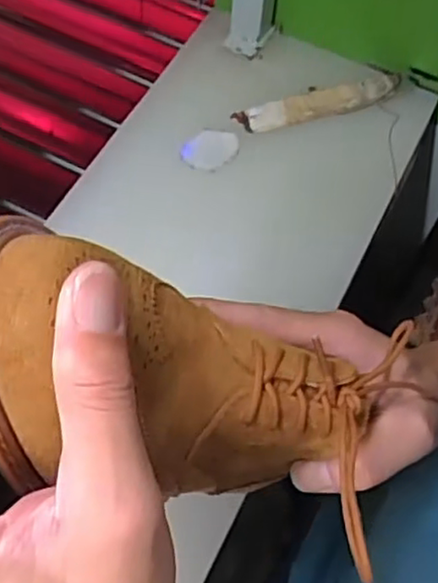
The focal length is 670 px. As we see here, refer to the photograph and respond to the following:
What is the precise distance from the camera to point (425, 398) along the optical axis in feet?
1.101

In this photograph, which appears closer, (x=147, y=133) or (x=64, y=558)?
(x=64, y=558)

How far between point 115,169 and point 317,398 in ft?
1.089

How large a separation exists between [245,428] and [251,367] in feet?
0.083

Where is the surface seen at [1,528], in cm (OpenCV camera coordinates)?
(-6.0, 6.6, 18.5)

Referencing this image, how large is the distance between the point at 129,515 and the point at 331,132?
0.480m

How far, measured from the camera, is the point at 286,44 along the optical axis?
64.8 centimetres

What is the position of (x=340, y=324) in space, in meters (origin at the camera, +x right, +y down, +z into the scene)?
(0.061, 0.017, 0.338)

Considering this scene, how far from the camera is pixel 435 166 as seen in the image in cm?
69.6

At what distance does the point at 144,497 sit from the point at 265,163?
0.428 meters

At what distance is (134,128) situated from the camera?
585mm

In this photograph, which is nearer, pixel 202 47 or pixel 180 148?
pixel 180 148

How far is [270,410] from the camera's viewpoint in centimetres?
26.8

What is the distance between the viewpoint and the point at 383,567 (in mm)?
420

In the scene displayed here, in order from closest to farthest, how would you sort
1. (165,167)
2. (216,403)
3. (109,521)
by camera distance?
(109,521) < (216,403) < (165,167)

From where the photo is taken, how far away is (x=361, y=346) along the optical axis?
1.109 ft

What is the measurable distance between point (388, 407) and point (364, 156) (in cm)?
31.9

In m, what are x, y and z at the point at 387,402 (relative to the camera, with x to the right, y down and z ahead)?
(0.084, 0.055, 0.330)

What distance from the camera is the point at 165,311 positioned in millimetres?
249

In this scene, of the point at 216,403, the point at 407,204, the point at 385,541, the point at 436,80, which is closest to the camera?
the point at 216,403

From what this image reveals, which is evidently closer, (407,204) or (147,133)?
(147,133)

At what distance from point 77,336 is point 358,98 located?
49.4cm

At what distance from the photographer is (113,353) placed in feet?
0.628
